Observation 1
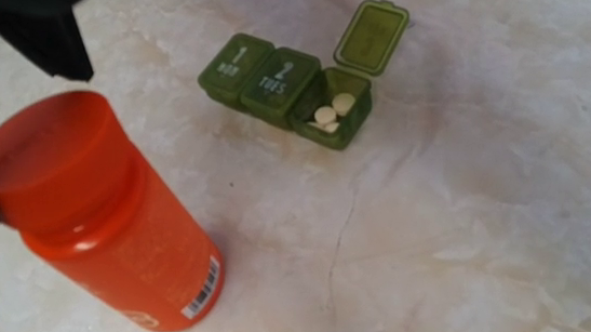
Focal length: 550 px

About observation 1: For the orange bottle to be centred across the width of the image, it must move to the right.
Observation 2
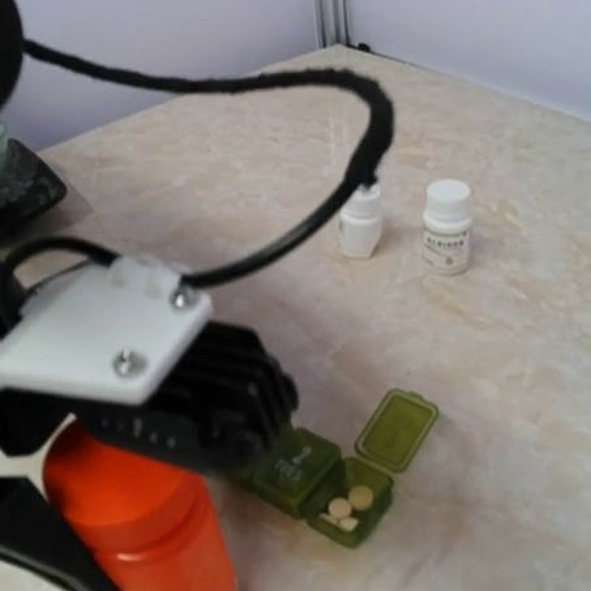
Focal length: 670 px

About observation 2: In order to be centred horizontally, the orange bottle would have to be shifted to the right.
